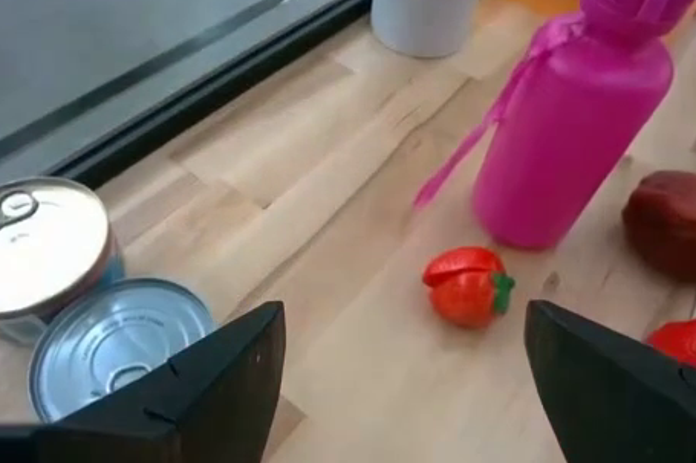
Where does the small red plastic tomato seen at column 465, row 284 sit laterally compared with the fingertips? Answer: Estimate: 45 mm right.
How far back from the lens is the small red plastic tomato seen at column 465, row 284? Answer: It's roughly 271 mm from the lens.
